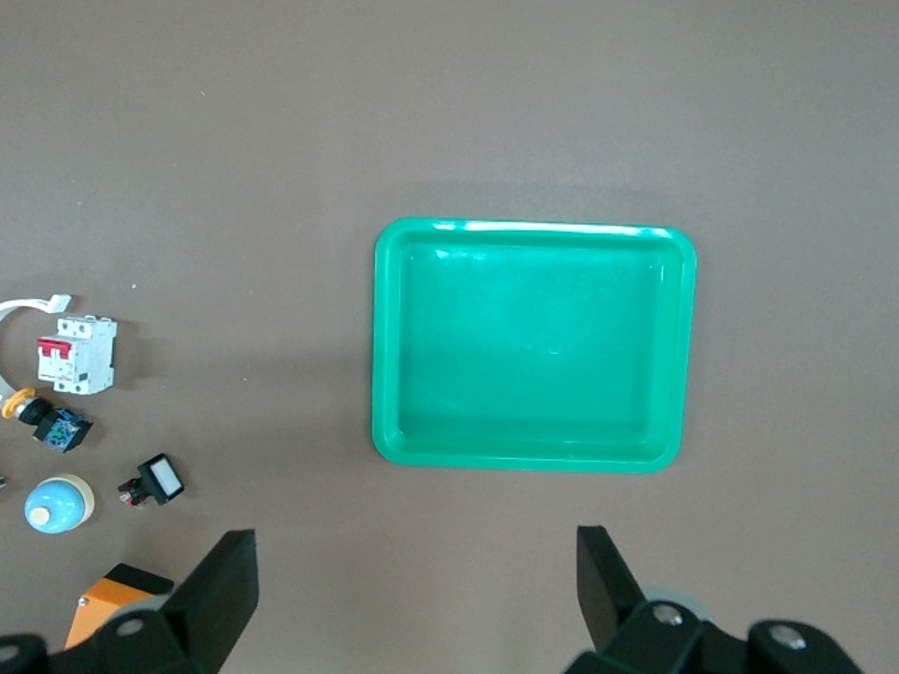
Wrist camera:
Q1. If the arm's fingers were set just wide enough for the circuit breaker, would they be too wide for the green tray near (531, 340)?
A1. no

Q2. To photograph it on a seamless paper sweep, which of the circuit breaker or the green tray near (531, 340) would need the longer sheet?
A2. the green tray

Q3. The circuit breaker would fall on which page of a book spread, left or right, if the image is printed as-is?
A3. left

